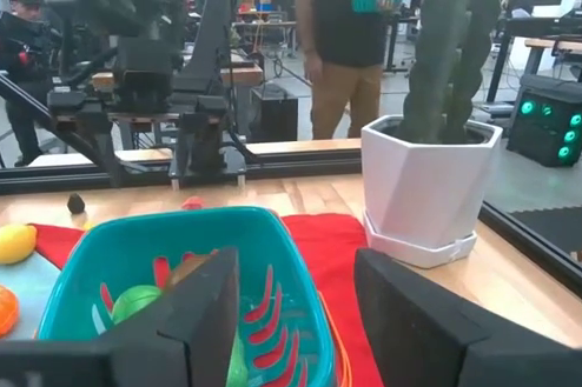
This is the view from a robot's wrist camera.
Prompt: Needed: the hand-frame displacement taking the fingertips to the green ball at x=140, y=294. Report lengths in m.
Response: left: 0.110 / down: 0.123 / forward: 0.178

Prompt: The small teal plastic basket at x=136, y=242 left of the gripper?
Response: yes

Prompt: How far forward until the jaws are level with the white hexagonal pot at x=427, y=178 in m?
Response: 0.268

